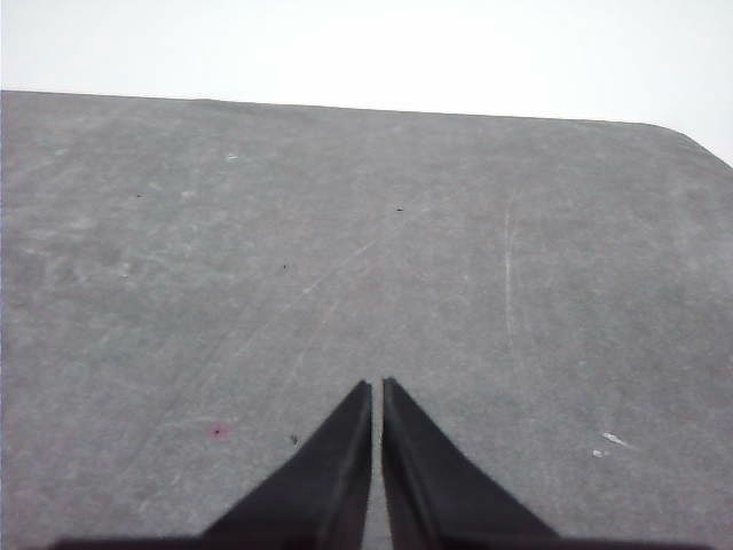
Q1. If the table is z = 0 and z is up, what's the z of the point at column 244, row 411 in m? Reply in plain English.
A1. It's 0.000 m up.

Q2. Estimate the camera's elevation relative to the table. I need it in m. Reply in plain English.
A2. It's 0.205 m up.

